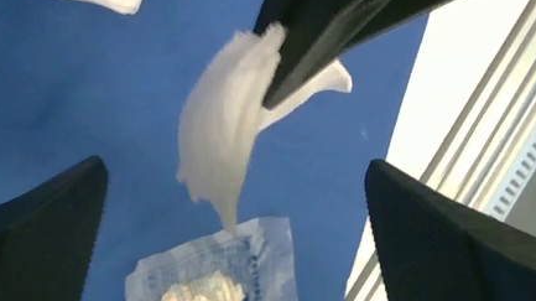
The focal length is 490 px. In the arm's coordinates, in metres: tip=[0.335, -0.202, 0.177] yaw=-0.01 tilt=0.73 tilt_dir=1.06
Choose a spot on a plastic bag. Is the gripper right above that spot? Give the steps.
Plastic bag: pixel (220, 291)
Going straight down, the gripper lands at: (131, 82)
Offset right in the image: about 0.058 m
Offset up in the image: about -0.158 m
Image right, in the arm's axes = (cos(yaw), sin(yaw)) = (cos(-0.01), sin(-0.01)) = (1.000, -0.010)
Image up, in the arm's axes = (-sin(yaw), cos(yaw)) = (0.010, 1.000)
Move = offset right * image right + offset up * image up = 0.058 * (1.000, -0.010) + (-0.158) * (0.010, 1.000) = (0.056, -0.159) m
Goal = tip + move = (0.335, -0.202) + (0.056, -0.159) = (0.391, -0.361) m
Distance to move = sqrt(0.056^2 + (-0.159)^2) = 0.169 m
Lined up (within 0.02 m)? 0.169 >= 0.02, so no
